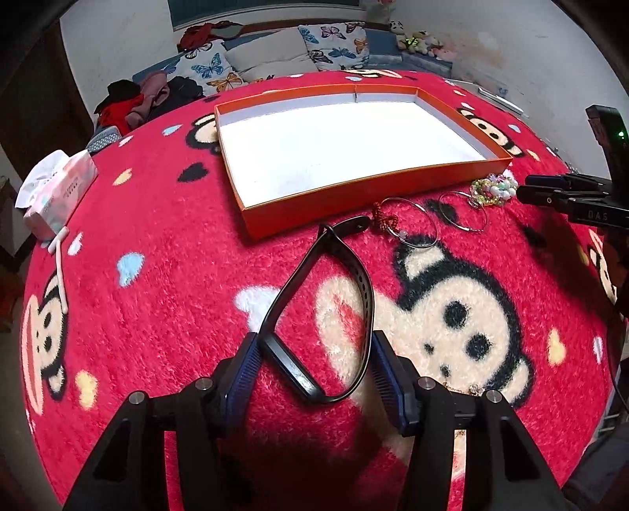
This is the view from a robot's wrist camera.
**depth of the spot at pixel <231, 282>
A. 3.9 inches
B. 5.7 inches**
B

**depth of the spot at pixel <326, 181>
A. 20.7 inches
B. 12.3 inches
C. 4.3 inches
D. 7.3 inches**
D

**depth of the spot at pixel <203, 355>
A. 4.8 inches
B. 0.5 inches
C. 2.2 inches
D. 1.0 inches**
A

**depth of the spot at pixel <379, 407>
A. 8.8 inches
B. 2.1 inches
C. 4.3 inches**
C

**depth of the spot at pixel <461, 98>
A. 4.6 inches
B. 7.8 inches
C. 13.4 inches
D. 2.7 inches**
C

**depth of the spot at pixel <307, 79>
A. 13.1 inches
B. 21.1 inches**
A

